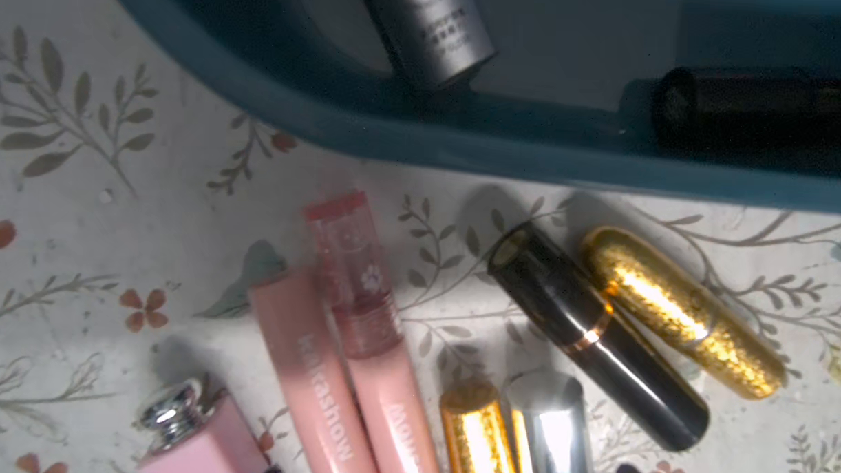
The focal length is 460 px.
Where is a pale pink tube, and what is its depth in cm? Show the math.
Pixel: (356, 284)
Edge pixels: (356, 390), (413, 373)
Apparent size = sqrt((413 - 356)^2 + (390 - 373)^2) = 59 px
True size: about 1.6 cm
Distance from the camera = focal length * true size / apparent size = 460 * 1.6 / 59 = 12.5 cm
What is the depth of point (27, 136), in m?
0.12
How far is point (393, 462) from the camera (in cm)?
13.0
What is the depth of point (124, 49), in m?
0.12
